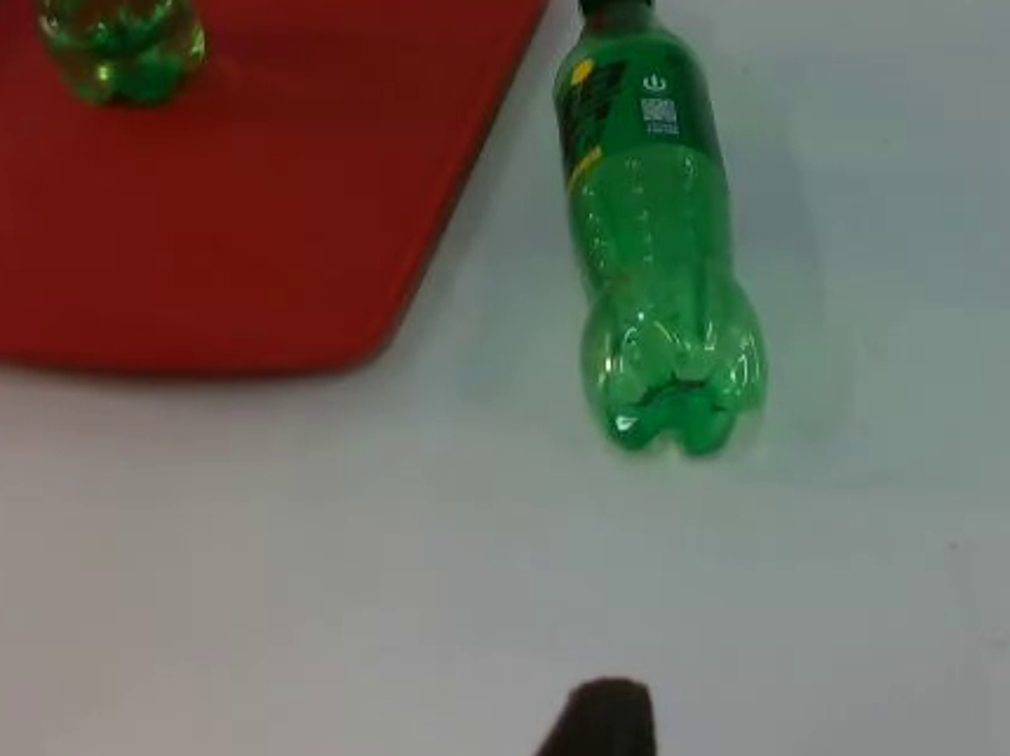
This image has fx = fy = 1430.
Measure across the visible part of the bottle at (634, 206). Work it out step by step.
Physical size ≈ 5.5 cm
Edges: (571, 213), (726, 198)
Apparent size = √((726 − 571)² + (213 − 198)²) = 156 px
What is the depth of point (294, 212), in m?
0.562
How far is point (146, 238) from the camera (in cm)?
55.4
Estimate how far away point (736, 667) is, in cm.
43.5
